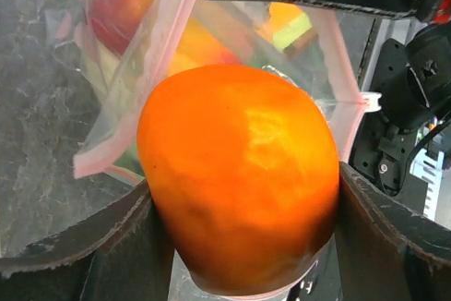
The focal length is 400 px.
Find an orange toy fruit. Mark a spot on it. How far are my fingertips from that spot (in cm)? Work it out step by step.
Where the fingertips would meet: pixel (255, 172), depth ≈ 14.9 cm
Orange toy fruit: pixel (236, 148), depth ≈ 9.9 cm
Ahead = object depth − fingertip depth = 9.9 − 14.9 = -5.0 cm
Right of the fingertips ≈ -0.4 cm
Down from the fingertips ≈ -1.2 cm
Distance = √(ahead² + right² + down²) = √((-5.0)² + (-0.4)² + (-1.2)²) = 5.2 cm
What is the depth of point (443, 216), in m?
0.447
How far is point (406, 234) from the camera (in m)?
0.083
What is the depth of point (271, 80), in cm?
11.0
